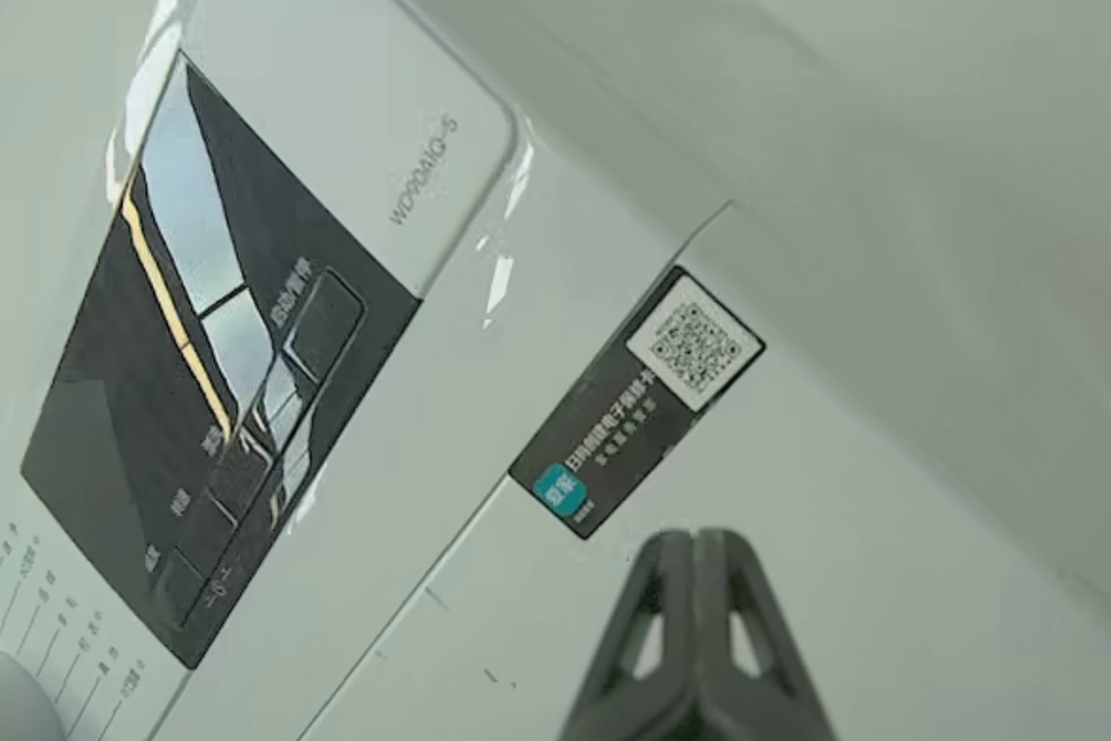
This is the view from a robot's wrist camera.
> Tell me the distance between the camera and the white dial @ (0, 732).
Around 0.307 meters.
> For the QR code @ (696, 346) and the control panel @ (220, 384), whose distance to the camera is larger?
The control panel.
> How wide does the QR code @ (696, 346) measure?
Around 0.021 meters.
